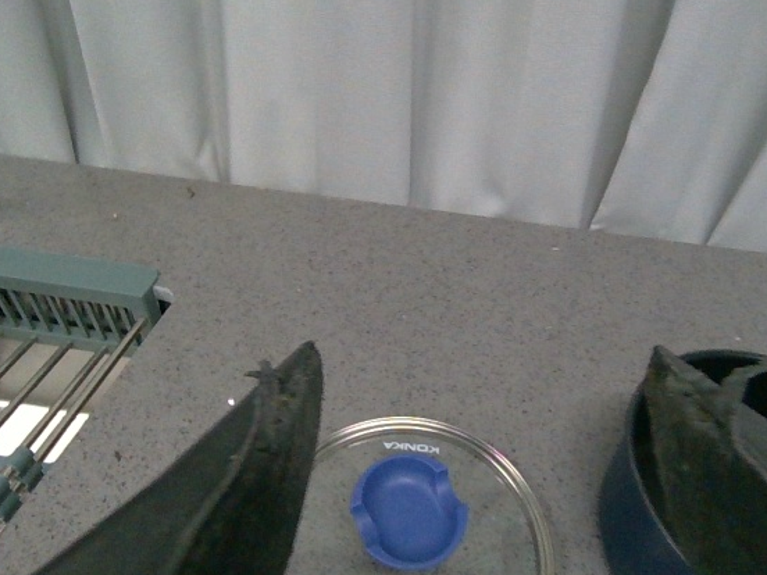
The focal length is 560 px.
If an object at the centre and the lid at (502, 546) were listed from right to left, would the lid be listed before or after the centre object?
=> before
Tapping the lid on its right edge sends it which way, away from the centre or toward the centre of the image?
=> toward the centre
